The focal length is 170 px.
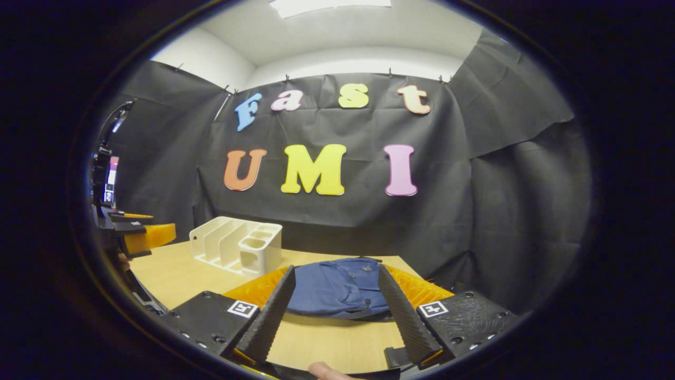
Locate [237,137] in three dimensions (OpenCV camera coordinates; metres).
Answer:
(-0.729, -0.588, 1.067)

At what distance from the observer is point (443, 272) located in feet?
2.281

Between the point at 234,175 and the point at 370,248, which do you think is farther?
the point at 234,175

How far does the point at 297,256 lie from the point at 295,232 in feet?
0.496

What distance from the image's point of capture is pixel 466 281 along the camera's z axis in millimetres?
577

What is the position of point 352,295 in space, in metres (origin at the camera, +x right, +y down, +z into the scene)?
(0.038, 0.205, 0.306)

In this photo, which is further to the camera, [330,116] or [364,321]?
[330,116]

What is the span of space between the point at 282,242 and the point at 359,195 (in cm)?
51.3

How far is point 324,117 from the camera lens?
3.159ft

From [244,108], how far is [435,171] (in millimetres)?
1524

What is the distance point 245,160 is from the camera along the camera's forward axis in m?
1.019

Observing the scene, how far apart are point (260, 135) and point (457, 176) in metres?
1.239

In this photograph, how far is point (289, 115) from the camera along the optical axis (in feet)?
3.304

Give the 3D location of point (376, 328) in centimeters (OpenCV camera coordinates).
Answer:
(9.7, 31.5, 28.7)

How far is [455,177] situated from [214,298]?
973 millimetres

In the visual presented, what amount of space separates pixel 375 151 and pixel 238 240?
0.831 metres

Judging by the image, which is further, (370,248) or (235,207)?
(235,207)

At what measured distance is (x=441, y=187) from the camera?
75.3 cm

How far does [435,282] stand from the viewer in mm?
707

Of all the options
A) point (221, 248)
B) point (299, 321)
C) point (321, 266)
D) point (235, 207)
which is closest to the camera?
point (299, 321)

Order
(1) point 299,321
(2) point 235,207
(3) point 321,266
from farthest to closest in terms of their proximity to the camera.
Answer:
1. (2) point 235,207
2. (3) point 321,266
3. (1) point 299,321

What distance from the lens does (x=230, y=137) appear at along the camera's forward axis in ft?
3.544

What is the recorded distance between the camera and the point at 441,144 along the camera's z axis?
764 mm
